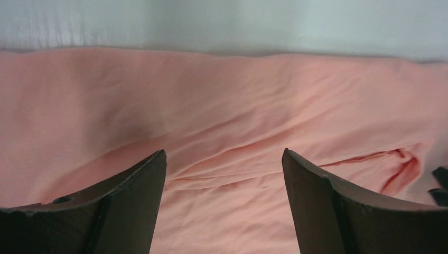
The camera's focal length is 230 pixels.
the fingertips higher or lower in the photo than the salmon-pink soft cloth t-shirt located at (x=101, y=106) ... lower
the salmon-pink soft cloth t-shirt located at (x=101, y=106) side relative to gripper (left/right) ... left
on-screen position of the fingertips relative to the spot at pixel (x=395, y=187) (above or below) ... above
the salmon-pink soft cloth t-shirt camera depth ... 0.139 metres
